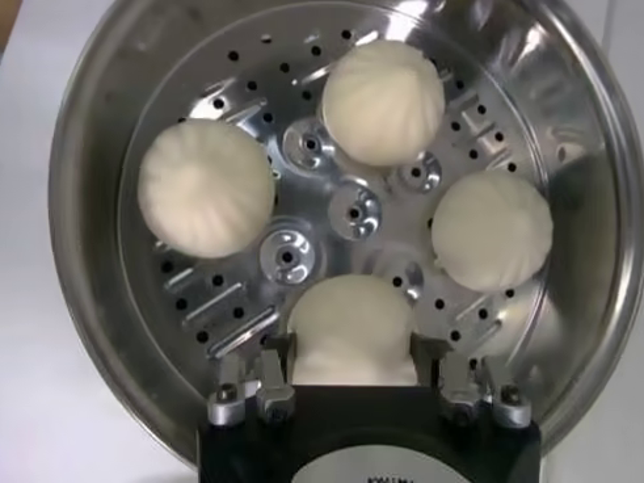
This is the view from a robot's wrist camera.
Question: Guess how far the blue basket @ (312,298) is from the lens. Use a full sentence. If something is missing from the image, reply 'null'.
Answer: null

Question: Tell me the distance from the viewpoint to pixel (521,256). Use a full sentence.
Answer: The camera is separated from pixel (521,256) by 24.6 centimetres.

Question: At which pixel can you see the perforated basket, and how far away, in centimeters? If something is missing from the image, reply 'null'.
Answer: (356,211), 27.6 centimetres

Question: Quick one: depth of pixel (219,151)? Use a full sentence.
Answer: From where the picture was taken, pixel (219,151) is about 22.3 centimetres away.

